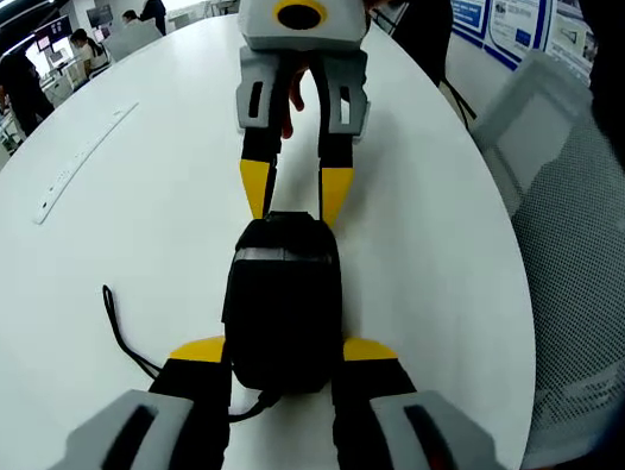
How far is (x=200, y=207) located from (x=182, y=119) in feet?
0.607

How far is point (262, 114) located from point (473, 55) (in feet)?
8.231

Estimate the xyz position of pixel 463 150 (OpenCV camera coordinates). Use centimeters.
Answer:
(19.9, -10.5, 26.9)

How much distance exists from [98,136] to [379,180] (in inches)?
17.92

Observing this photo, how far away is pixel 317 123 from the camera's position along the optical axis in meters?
0.282

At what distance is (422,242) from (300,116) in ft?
0.694

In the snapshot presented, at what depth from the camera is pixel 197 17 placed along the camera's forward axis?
11.210 feet

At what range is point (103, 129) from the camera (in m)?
0.303

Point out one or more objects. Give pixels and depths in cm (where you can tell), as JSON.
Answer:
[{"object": "tape measure", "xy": [282, 301], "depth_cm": 8.6}, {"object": "mesh chair", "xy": [600, 268]}]

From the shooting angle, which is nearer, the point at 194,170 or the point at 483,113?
the point at 194,170

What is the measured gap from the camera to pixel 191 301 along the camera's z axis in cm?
15.9

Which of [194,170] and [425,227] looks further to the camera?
[194,170]

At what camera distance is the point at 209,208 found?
0.206 m

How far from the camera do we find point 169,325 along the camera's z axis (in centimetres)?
14.8

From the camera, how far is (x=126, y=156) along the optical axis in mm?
251

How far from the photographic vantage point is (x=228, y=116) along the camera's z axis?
29.4cm

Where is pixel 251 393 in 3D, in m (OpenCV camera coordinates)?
(-0.035, 0.098, 0.129)

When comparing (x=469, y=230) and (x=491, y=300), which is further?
(x=469, y=230)
